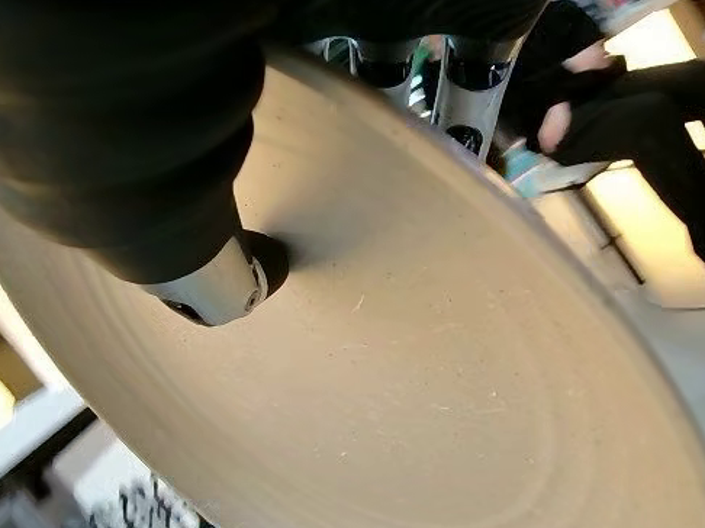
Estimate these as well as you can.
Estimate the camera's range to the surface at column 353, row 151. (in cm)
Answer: Depth: 8.0 cm.
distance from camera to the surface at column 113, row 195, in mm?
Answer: Roughly 59 mm.
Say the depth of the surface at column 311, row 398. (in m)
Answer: Maybe 0.160 m.
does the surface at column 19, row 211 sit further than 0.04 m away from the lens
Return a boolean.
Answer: true
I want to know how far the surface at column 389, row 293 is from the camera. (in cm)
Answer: Depth: 11.1 cm.
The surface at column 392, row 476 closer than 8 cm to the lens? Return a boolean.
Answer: false
